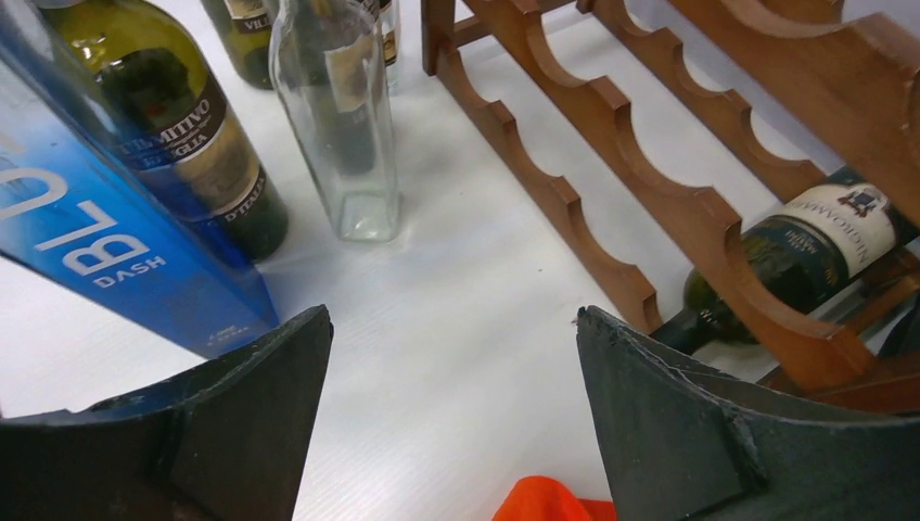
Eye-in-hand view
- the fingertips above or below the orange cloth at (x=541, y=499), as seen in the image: above
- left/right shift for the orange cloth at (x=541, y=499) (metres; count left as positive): -0.05
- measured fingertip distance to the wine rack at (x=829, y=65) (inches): 6
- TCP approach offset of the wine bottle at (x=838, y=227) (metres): 0.15
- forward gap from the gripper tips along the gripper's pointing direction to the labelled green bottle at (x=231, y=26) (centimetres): 33
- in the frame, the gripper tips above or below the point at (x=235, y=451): above
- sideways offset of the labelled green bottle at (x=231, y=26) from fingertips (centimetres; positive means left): 19
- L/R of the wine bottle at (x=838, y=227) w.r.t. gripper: right
